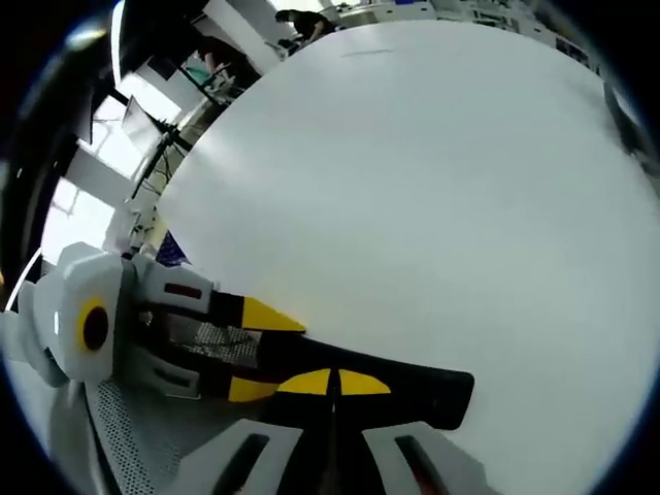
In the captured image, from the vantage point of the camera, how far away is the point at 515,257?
0.113m

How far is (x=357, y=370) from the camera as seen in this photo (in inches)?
4.95

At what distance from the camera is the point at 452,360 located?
11.4 centimetres

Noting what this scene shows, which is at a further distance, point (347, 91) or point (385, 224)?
point (347, 91)

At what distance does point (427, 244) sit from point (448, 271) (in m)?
0.025

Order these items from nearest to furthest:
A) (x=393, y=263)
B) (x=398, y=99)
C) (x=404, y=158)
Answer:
(x=393, y=263) → (x=404, y=158) → (x=398, y=99)

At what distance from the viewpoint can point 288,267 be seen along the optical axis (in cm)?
19.4

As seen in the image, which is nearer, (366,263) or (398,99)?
(366,263)

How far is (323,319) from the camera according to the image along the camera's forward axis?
163 millimetres

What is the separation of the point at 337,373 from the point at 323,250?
0.107m

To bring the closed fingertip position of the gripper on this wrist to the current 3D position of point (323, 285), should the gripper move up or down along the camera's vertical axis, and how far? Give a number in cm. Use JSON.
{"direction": "up", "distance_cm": 3.9}

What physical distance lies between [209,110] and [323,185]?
79.22 inches

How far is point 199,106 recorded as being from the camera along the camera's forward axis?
124.7 cm

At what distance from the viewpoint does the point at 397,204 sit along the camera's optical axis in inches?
6.58

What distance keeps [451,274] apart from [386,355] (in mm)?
70

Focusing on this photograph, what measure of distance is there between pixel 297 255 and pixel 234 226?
4.71 inches

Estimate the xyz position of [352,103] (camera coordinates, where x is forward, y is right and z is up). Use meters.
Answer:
(0.248, 0.030, 0.232)

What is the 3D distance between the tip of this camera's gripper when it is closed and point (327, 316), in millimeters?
41

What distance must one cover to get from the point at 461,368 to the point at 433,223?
0.106 metres

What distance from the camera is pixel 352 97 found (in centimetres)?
25.5

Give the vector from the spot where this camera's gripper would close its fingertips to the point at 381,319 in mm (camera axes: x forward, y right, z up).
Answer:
(17, 23, 18)

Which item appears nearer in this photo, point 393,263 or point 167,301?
point 167,301

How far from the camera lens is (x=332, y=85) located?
300mm

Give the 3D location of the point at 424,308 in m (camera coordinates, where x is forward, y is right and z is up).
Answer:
(0.134, 0.062, -0.029)

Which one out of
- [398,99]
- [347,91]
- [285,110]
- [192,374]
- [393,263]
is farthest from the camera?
[285,110]

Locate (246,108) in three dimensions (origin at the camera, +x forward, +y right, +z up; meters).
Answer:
(0.458, -0.235, 0.438)

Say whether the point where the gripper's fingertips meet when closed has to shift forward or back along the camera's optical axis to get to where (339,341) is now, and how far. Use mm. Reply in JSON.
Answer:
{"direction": "forward", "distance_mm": 24}
